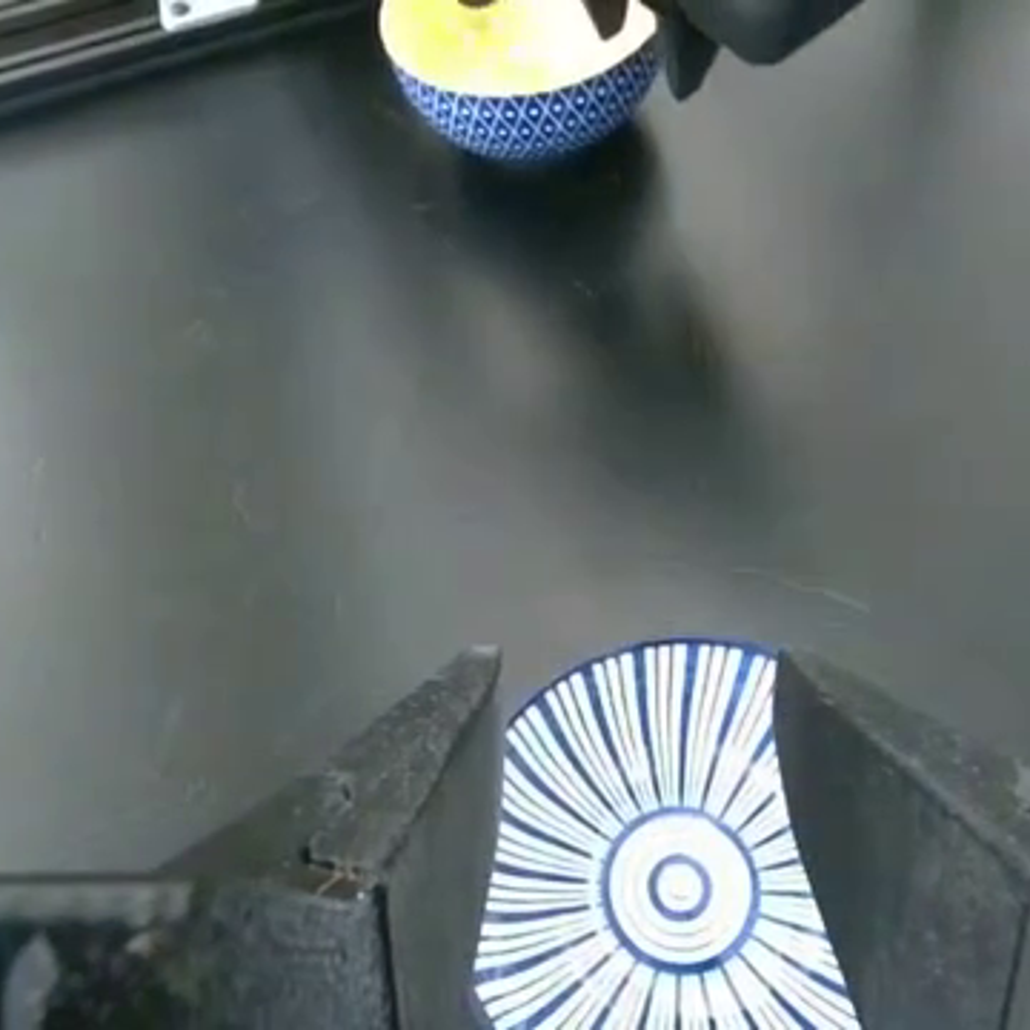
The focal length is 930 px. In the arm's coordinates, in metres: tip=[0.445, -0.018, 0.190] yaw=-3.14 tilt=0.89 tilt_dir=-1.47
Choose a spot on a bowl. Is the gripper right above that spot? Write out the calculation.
Bowl: pixel (670, 813)
Where the gripper would land: (671, 908)
Gap right in the image ≈ 0.002 m
Gap up in the image ≈ 0.027 m
Image right, in the arm's axes = (cos(yaw), sin(yaw)) = (cos(-3.14), sin(-3.14)) = (-1.000, -0.002)
Image up, in the arm's axes = (-sin(yaw), cos(yaw)) = (0.002, -1.000)
Move = gap right × image right + gap up × image up = 0.002 × (-1.000, -0.002) + 0.027 × (0.002, -1.000) = (-0.002, -0.027) m
Target = tip + move = (0.445, -0.018) + (-0.002, -0.027) = (0.443, -0.045) m
Length of the move = √((-0.002)² + (-0.027)²) = 0.027 m
Lined up (within 0.02 m)? 0.027 ≥ 0.02, so no
